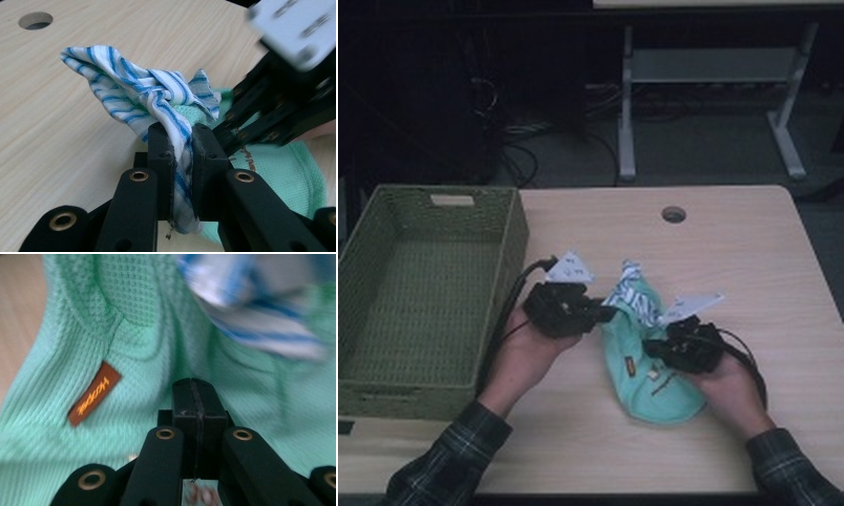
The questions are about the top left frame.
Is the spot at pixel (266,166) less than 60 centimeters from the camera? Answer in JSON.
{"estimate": true}

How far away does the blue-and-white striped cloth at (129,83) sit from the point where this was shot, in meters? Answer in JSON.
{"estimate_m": 0.109}

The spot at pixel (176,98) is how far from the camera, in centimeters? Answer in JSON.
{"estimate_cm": 11.3}

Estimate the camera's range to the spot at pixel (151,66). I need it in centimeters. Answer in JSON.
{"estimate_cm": 30.2}

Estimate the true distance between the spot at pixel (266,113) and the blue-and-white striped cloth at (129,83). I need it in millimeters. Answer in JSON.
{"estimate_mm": 133}

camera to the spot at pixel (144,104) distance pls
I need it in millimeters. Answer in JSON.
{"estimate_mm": 106}

